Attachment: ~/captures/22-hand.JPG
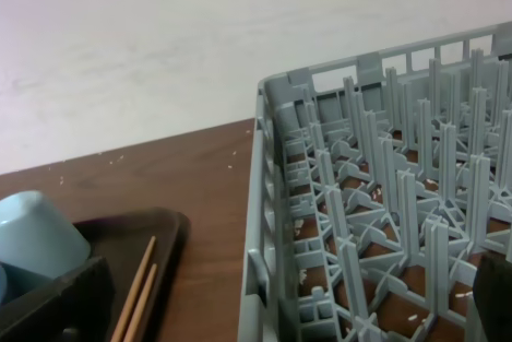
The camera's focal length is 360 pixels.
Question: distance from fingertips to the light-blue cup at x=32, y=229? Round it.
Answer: 35 cm

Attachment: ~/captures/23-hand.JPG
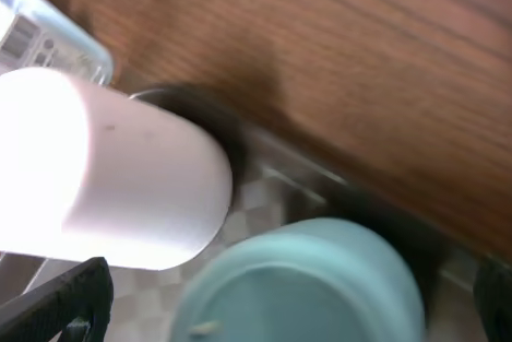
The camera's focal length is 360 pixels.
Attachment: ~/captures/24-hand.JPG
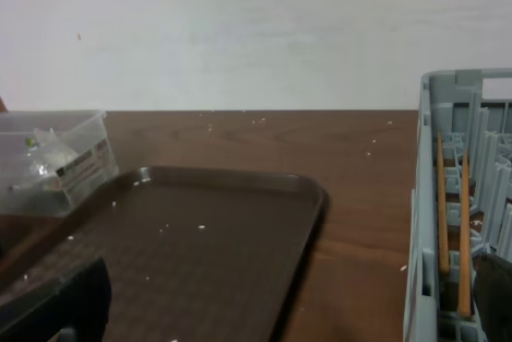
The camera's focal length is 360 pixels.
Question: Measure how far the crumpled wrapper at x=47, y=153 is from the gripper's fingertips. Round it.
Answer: 43 cm

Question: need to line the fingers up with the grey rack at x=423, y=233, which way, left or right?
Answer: right

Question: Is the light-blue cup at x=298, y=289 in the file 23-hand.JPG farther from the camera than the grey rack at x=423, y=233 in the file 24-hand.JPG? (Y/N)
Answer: N

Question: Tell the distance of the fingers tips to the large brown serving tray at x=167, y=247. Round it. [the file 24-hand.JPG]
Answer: 31 cm

